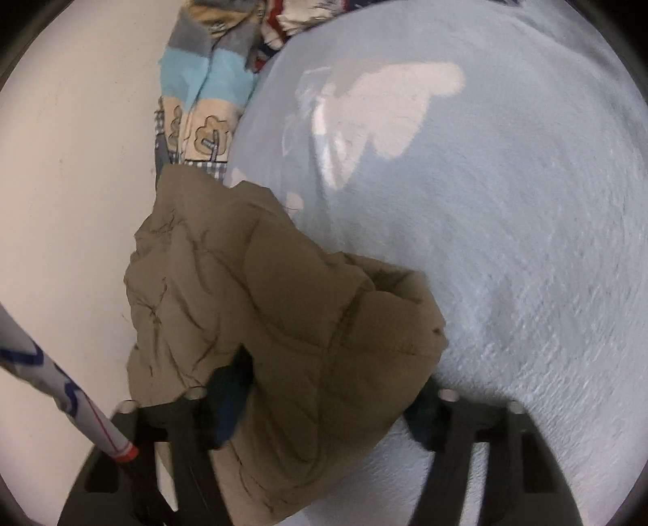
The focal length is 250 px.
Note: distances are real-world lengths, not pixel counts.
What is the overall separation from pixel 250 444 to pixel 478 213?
15.3 cm

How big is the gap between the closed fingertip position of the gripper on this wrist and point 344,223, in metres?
0.080

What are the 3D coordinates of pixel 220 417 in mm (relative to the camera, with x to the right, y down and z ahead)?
(-34, 48, 70)

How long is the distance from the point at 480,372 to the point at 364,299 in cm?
6.0

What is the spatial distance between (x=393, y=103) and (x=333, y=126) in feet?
0.193

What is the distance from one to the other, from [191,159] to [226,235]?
0.413 metres

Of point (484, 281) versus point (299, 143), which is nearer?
point (484, 281)

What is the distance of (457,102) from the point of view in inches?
3.76

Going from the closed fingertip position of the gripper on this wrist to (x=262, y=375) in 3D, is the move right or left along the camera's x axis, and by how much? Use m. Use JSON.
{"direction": "left", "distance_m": 0.028}

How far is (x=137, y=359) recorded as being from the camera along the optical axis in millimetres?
226

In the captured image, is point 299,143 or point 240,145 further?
point 240,145

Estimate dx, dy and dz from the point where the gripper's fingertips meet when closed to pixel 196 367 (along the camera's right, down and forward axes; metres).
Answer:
(-0.080, 0.022, 0.007)

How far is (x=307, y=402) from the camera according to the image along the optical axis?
0.302 ft

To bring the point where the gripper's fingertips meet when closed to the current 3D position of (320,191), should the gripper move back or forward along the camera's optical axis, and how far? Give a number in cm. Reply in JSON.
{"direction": "forward", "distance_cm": 5.7}

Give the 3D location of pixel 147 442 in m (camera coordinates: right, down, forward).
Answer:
(-0.059, 0.057, 0.055)

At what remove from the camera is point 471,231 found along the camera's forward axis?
93 mm

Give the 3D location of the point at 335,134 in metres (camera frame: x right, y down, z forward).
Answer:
(0.012, -0.112, 0.172)

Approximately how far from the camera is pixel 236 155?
1.360 ft

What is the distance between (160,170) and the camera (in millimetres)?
516

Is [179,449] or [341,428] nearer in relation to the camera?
[179,449]

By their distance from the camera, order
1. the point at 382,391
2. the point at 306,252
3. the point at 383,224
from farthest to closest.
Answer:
1. the point at 383,224
2. the point at 306,252
3. the point at 382,391

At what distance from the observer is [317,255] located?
0.108 meters

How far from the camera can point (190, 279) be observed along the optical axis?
0.461 ft

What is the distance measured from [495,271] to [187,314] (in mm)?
171

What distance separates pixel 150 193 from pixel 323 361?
1024 mm

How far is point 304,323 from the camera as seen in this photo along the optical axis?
0.097 m

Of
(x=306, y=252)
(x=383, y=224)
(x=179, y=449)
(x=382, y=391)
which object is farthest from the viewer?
(x=383, y=224)
